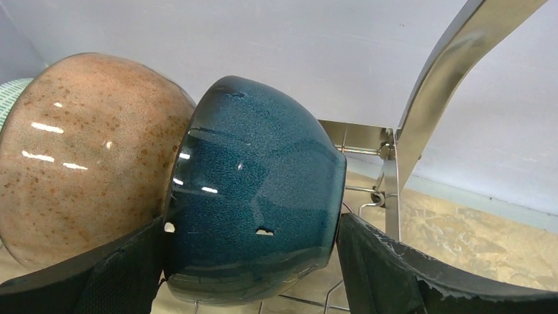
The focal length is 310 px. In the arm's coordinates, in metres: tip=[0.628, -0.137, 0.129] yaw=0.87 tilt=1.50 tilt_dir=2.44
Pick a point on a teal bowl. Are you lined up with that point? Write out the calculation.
Teal bowl: at (252, 186)
Where the gripper would land if lowered straight down: (258, 219)
Offset right in the image ≈ 0.002 m
Offset up in the image ≈ -0.005 m, ignoring height (the point only appears above the landing spot because of the viewpoint)
Image right, in the arm's axes = (cos(yaw), sin(yaw)) = (cos(0.87), sin(0.87)) = (0.645, 0.764)
Image up, in the arm's axes = (-sin(yaw), cos(yaw)) = (-0.764, 0.645)
Move = offset right × image right + offset up × image up = 0.002 × (0.645, 0.764) + (-0.005) × (-0.764, 0.645) = (0.005, -0.002) m
Goal = tip + move = (0.628, -0.137) + (0.005, -0.002) = (0.633, -0.139) m
Length of the move = √(0.005² + (-0.002)²) = 0.005 m
Lined up (within 0.02 m)? 0.005 < 0.02, so yes
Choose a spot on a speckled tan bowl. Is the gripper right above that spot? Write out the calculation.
Speckled tan bowl: at (87, 150)
Where the gripper would land if lowered straight down: (258, 219)
Offset right in the image ≈ -0.068 m
Offset up in the image ≈ 0.012 m
Image right, in the arm's axes = (cos(yaw), sin(yaw)) = (cos(0.87), sin(0.87)) = (0.645, 0.764)
Image up, in the arm's axes = (-sin(yaw), cos(yaw)) = (-0.764, 0.645)
Move = offset right × image right + offset up × image up = -0.068 × (0.645, 0.764) + 0.012 × (-0.764, 0.645) = (-0.053, -0.044) m
Goal = tip + move = (0.628, -0.137) + (-0.053, -0.044) = (0.575, -0.181) m
Length of the move = √((-0.053)² + (-0.044)²) = 0.069 m
Lined up (within 0.02 m)? 0.069 ≥ 0.02, so no
